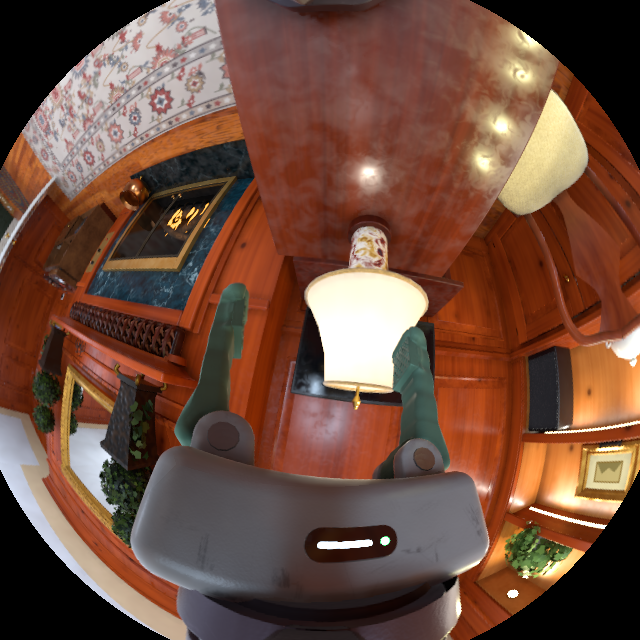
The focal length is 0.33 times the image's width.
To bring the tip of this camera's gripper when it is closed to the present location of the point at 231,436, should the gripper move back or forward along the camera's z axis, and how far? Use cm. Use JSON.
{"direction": "back", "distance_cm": 8.7}

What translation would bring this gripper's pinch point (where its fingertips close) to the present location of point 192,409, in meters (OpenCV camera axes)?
(-0.044, 0.026, -0.082)

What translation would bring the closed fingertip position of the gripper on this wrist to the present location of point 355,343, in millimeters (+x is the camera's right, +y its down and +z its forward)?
(50, 34, 184)

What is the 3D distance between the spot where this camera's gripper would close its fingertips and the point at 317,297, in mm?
235

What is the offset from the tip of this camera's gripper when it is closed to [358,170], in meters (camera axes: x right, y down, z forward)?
(0.072, -0.297, 0.207)

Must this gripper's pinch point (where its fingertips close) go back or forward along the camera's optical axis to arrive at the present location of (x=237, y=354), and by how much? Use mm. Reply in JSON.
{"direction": "back", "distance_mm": 34}

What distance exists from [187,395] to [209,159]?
1320mm

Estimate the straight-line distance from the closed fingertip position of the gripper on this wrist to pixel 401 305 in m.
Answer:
0.222

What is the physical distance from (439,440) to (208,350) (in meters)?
0.099

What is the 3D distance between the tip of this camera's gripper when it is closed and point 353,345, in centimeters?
19.4

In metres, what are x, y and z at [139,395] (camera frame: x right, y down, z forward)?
(-0.577, 0.241, 0.477)

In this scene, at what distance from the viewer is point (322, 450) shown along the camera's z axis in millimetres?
760

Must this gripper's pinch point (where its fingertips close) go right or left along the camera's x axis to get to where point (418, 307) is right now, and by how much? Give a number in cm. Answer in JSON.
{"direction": "right", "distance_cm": 16.6}

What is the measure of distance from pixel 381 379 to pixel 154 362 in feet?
2.253

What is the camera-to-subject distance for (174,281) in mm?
801

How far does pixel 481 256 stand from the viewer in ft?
3.678

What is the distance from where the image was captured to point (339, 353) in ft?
1.085

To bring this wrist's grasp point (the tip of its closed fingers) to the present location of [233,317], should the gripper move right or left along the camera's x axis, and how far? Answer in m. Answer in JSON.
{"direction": "left", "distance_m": 0.046}

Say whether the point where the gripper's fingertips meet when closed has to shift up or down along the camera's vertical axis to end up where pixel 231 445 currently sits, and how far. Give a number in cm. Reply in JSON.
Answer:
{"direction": "down", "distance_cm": 3.1}

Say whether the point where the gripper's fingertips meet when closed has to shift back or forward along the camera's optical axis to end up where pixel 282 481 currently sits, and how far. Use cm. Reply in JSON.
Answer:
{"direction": "back", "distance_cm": 10.1}
